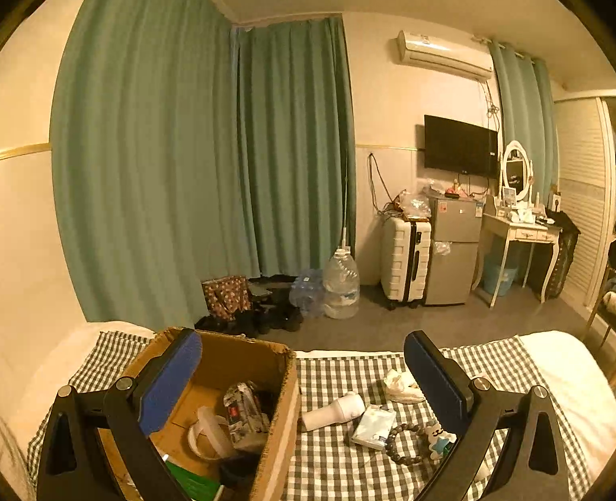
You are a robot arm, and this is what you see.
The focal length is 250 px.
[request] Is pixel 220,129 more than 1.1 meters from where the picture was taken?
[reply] yep
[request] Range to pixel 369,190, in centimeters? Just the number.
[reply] 185.6
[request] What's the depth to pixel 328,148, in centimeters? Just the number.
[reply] 184.1
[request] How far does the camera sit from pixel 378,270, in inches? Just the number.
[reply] 79.4
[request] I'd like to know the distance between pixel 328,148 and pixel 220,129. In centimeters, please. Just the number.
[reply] 83.7
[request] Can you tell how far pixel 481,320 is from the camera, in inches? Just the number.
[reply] 56.2
